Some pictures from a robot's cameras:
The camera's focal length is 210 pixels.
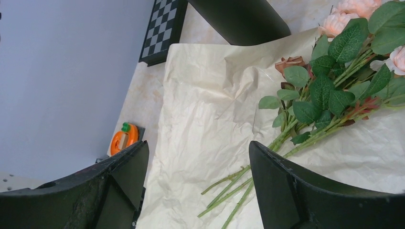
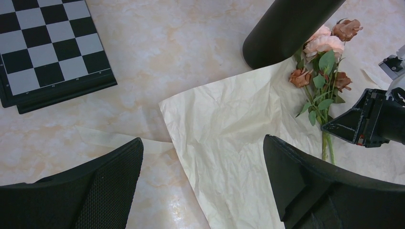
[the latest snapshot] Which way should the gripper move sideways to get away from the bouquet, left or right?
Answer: left
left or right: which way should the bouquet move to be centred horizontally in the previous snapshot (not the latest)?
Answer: left
